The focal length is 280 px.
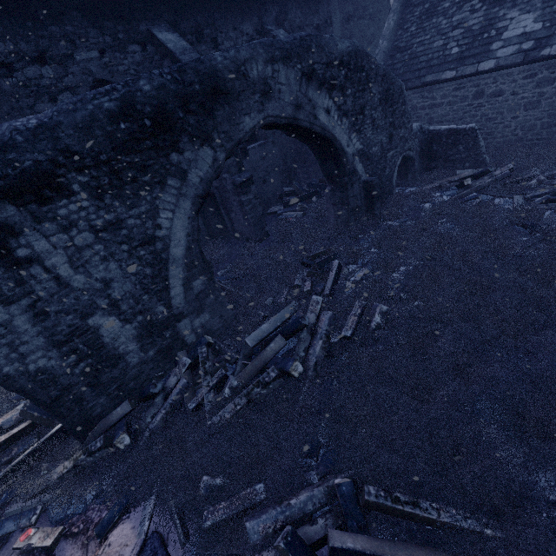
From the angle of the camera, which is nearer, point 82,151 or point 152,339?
point 82,151

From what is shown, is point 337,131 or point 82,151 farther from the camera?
point 337,131

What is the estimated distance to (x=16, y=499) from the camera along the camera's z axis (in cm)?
427

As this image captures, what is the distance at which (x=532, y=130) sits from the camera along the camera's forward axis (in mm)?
9625

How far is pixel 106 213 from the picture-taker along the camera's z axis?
3.95 m

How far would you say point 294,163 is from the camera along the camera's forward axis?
39.5ft

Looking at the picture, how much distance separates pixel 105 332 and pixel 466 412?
5.26m

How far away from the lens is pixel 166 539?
11.1ft

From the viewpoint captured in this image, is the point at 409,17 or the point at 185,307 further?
the point at 409,17

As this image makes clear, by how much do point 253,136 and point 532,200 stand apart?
901cm

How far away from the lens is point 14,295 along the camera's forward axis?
11.4 ft

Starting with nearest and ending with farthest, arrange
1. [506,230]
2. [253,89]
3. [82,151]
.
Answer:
[82,151]
[253,89]
[506,230]

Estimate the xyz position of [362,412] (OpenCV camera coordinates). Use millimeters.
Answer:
(1115, 1767, 3660)

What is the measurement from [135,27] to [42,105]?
3.12m

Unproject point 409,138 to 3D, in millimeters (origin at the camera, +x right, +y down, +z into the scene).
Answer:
(4213, -4463, 8898)

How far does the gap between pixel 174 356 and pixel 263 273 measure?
3.03 metres

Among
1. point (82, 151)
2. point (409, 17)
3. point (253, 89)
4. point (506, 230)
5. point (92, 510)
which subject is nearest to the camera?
point (82, 151)

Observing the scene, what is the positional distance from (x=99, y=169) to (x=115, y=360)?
291 centimetres

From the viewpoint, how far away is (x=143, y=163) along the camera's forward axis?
4.08m

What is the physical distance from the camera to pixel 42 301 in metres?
3.69

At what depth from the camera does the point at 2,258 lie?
10.9 ft

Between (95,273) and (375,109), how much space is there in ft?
24.8

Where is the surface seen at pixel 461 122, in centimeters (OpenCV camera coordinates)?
(710, -603, 1074)
